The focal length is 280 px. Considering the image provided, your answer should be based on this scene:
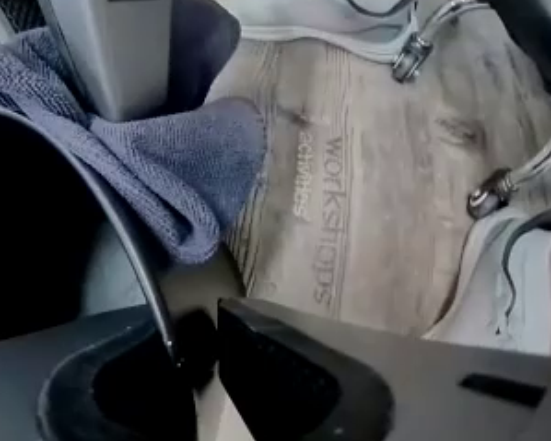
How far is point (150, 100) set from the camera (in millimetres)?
76

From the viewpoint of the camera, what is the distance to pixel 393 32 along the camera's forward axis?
30.6cm

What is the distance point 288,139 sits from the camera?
0.34m

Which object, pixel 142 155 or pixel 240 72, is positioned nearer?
pixel 142 155

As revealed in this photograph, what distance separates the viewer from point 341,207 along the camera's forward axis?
32.9cm

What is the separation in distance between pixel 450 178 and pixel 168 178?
37.3 centimetres

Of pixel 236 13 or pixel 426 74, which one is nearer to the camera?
pixel 236 13

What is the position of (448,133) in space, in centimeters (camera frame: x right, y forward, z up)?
(23.9, 35.3, 10.6)

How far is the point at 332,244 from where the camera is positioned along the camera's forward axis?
323mm

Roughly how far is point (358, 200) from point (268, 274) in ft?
0.44

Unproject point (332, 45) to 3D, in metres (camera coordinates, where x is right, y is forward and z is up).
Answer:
(0.094, 0.360, 0.248)

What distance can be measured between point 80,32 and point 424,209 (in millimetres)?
370

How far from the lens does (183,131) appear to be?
80mm

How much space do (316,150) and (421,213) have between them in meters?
0.15

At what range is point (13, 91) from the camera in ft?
0.16

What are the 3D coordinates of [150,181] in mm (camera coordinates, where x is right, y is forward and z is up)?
(-36, 75, 11)

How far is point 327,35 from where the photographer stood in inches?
13.23

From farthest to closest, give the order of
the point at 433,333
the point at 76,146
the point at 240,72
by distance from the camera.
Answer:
the point at 240,72 → the point at 433,333 → the point at 76,146

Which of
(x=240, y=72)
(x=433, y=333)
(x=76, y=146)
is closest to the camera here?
(x=76, y=146)

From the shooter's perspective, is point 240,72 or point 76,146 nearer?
point 76,146

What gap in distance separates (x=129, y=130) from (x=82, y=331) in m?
0.06

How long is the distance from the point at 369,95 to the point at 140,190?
0.36 metres

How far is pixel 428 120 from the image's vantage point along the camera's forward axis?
1.158 feet
